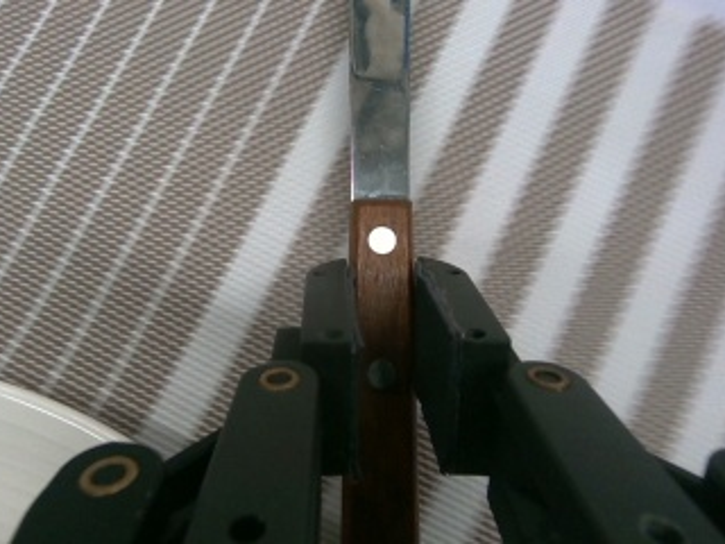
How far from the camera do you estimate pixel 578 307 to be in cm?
12.2

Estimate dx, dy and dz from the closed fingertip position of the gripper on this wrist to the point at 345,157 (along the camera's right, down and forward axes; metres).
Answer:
(-0.007, -0.037, 0.011)

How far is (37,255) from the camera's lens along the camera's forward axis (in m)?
0.116

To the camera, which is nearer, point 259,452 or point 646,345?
point 259,452

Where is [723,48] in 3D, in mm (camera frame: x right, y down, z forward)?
(95, -59, 134)

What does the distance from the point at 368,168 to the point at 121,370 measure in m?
0.074

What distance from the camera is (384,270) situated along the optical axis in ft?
0.308

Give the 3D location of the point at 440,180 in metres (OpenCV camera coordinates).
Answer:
(0.019, -0.023, 0.124)

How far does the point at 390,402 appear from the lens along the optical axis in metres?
0.090

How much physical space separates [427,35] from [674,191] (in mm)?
74

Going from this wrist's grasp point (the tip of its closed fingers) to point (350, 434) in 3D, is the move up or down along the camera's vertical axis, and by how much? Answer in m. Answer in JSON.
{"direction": "down", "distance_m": 0.017}

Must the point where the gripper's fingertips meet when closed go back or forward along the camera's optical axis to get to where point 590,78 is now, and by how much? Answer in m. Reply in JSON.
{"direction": "forward", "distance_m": 0.018}

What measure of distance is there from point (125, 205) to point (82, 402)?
48 mm

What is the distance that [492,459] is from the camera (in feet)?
0.253

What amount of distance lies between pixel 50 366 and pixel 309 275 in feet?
0.229

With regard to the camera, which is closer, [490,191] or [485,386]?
[485,386]

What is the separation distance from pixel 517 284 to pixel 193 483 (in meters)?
0.087

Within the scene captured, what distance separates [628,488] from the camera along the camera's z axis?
0.171 ft

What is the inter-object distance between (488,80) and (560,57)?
20 millimetres

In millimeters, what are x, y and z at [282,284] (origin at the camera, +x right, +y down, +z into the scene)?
(-20, 3, 118)

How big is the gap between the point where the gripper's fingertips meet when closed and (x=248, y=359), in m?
0.033

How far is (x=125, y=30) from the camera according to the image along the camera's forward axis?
0.411 feet

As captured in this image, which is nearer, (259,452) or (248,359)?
(259,452)

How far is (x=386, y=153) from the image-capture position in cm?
9.7

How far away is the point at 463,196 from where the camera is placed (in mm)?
124
